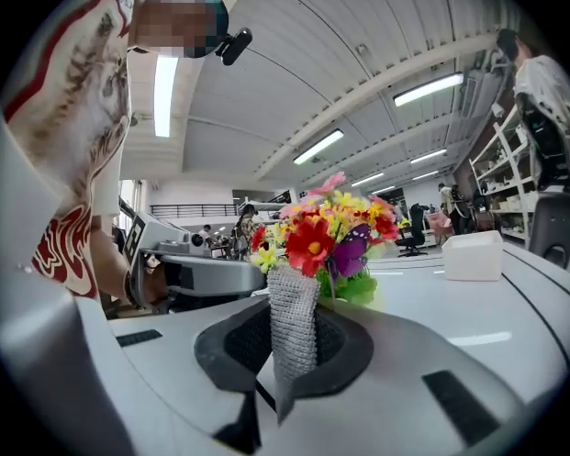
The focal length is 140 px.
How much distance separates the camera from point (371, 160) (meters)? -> 3.841
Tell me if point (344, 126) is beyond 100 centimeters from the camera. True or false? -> true
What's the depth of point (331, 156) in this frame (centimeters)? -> 356.9
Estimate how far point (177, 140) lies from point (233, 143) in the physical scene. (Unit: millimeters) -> 1093
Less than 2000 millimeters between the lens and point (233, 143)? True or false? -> false
